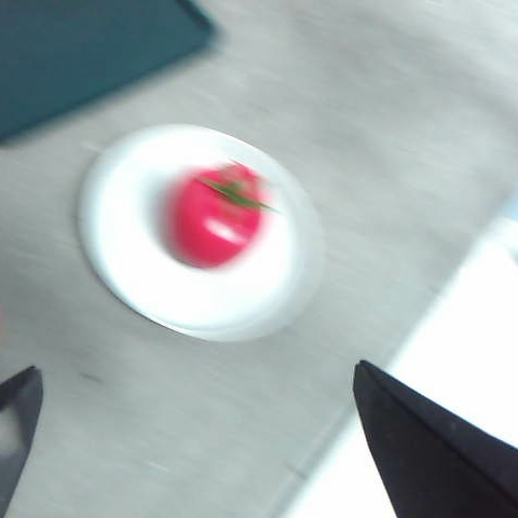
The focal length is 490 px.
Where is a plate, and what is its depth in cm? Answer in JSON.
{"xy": [243, 299], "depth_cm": 38.5}
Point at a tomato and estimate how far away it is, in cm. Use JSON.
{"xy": [217, 204], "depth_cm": 34.6}
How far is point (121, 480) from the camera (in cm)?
31.0
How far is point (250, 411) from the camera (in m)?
0.354
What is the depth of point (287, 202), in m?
0.429
